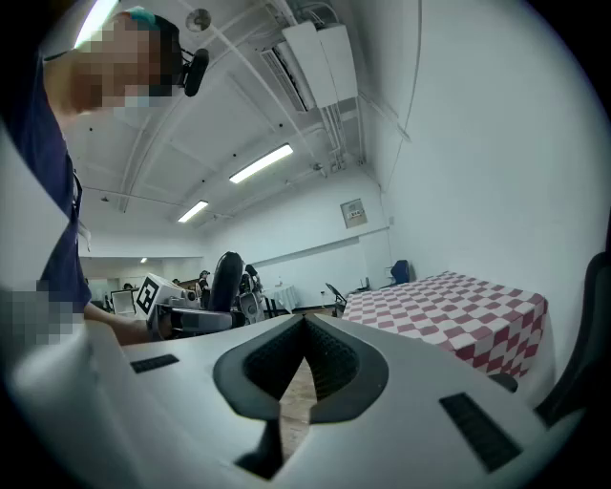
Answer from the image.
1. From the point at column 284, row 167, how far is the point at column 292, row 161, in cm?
about 23cm
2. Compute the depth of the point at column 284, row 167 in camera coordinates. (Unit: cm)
about 298cm
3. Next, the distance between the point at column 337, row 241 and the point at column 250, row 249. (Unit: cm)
about 234cm
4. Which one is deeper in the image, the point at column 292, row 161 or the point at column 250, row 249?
the point at column 250, row 249
